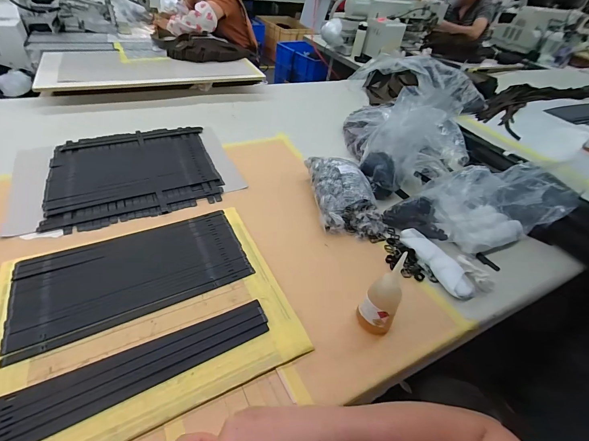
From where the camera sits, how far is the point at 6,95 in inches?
40.81

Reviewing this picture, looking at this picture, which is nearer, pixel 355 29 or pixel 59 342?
pixel 59 342

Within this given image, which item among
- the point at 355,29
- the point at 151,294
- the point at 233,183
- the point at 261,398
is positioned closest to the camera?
the point at 261,398

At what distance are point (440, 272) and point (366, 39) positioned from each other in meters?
2.15

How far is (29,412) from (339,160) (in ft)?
2.52

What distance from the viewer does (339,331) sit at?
1.858 feet

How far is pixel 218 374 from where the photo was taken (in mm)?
459

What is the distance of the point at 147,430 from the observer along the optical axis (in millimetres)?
399

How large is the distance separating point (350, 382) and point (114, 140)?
919mm

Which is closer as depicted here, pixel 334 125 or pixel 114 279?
pixel 114 279

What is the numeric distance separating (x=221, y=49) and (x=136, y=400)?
1383 mm

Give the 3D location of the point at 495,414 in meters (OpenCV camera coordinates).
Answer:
(0.670, 0.649, 1.023)

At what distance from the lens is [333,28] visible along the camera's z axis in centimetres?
218.1

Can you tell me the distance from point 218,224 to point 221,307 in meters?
0.22

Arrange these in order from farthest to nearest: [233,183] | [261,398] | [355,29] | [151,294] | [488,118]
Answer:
[355,29] → [488,118] → [233,183] → [151,294] → [261,398]

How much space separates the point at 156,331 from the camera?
0.49 meters

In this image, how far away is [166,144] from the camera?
2.967 feet

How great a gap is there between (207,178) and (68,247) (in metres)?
0.36

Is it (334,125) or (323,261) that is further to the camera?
(334,125)

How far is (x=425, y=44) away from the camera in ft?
7.25

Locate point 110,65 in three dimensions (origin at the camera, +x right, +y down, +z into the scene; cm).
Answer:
(-76.8, -64.8, 118.2)

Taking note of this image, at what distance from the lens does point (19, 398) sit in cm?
39.4

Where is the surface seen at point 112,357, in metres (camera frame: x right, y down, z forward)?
(-0.285, 0.213, 0.453)
